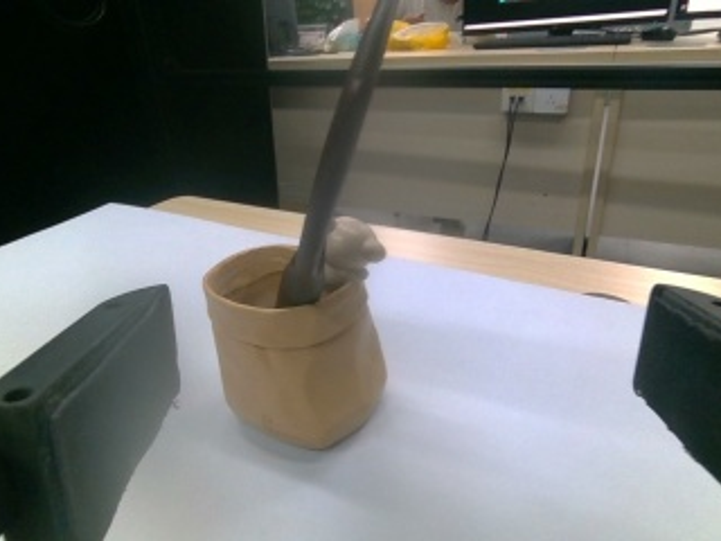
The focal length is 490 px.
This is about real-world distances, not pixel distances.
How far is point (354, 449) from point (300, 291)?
0.283 feet

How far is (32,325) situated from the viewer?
353 mm

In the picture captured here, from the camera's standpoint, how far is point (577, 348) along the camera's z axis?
28.8 cm

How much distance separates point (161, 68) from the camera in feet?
4.534

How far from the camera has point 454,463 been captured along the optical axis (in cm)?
22.1

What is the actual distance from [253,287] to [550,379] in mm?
169

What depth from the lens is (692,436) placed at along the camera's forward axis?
80 millimetres

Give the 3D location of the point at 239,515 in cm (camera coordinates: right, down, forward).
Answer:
(-5.1, 10.3, 20.6)

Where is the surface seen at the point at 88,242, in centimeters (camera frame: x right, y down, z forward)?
(-27.2, -2.8, 48.8)

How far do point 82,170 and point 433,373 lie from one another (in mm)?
1418

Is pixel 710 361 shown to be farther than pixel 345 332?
No

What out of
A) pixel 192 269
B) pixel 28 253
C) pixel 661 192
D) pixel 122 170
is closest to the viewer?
pixel 192 269

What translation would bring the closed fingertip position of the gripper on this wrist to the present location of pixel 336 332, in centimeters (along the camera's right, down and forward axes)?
(-1.9, 2.1, 10.3)

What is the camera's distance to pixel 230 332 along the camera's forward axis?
0.218m

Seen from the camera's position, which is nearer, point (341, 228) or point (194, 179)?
point (341, 228)

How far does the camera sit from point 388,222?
170.7cm

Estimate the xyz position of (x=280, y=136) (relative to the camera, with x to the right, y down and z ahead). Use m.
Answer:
(-0.276, -0.463, 1.688)

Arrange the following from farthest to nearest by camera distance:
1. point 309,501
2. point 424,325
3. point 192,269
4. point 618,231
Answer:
point 618,231 > point 192,269 > point 424,325 > point 309,501

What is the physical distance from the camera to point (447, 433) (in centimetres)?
23.7

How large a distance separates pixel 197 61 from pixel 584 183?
3.681ft

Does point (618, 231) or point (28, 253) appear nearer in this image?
point (28, 253)

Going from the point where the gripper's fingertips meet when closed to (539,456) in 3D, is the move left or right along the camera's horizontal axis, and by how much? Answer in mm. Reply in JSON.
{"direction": "right", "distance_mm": 72}

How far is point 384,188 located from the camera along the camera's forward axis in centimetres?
164.2

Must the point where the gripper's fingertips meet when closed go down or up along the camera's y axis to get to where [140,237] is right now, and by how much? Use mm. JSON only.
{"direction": "up", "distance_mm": 39}

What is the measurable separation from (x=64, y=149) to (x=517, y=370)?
1.431 m

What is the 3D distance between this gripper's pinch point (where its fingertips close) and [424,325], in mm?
214

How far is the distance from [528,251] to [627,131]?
996mm
